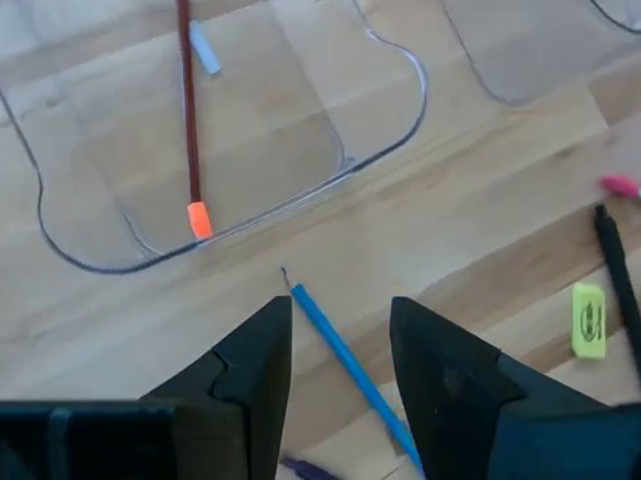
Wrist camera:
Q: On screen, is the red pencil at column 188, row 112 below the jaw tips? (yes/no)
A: No.
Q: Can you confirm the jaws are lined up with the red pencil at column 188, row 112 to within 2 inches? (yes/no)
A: No
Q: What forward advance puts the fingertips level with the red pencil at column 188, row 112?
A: I'd say 19.7 centimeters.
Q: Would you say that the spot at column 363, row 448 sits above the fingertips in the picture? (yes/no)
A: No.
